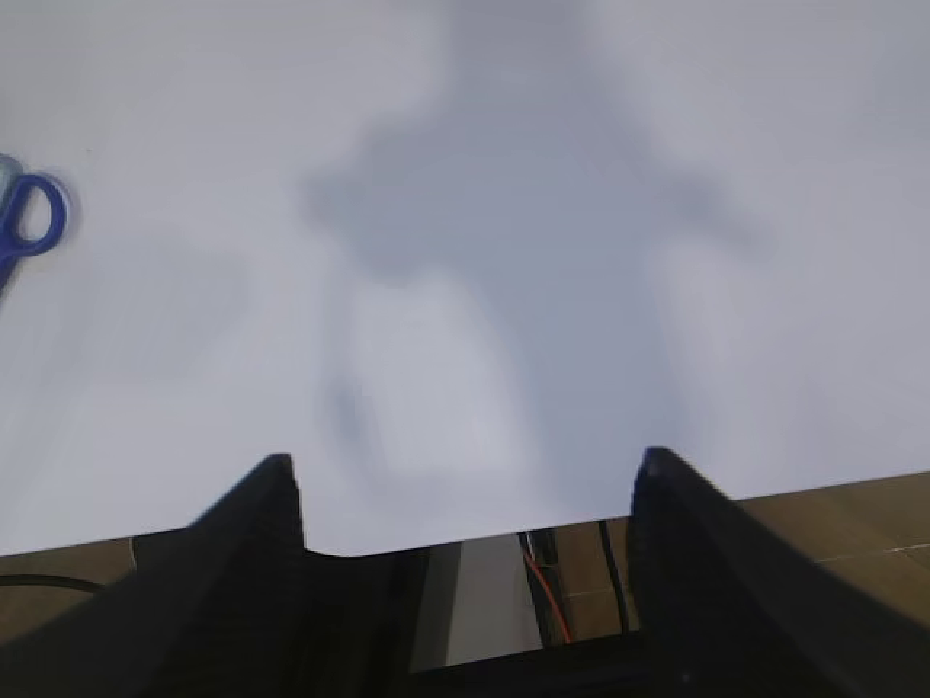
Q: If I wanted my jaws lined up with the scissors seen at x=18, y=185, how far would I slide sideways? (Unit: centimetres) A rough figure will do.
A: left by 18
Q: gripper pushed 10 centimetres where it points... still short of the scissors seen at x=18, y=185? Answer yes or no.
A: yes
